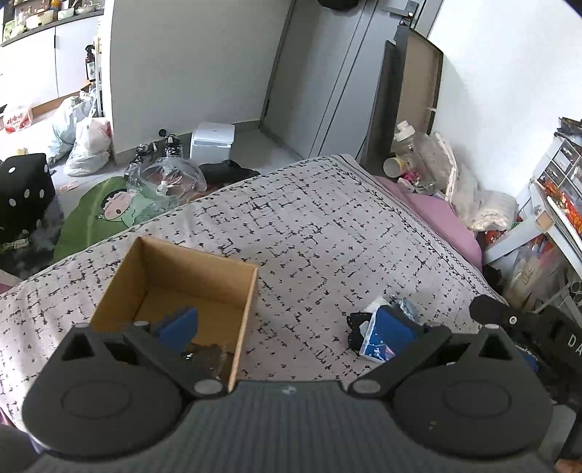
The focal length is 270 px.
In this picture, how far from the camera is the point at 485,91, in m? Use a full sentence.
From the lens, the point at 485,91 is about 0.643 m away.

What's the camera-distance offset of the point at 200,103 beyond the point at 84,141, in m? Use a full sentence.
Relative to the camera, the point at 200,103 is deeper than the point at 84,141 by 0.294 m.

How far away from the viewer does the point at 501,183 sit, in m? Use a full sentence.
The z-distance from the camera to the point at 501,183 is 0.733 m.

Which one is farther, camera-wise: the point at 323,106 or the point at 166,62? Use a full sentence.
When the point at 323,106 and the point at 166,62 are compared by camera distance, the farther is the point at 323,106.

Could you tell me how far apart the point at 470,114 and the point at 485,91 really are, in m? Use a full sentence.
The distance from the point at 470,114 to the point at 485,91 is 0.115 m.

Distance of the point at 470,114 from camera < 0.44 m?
No

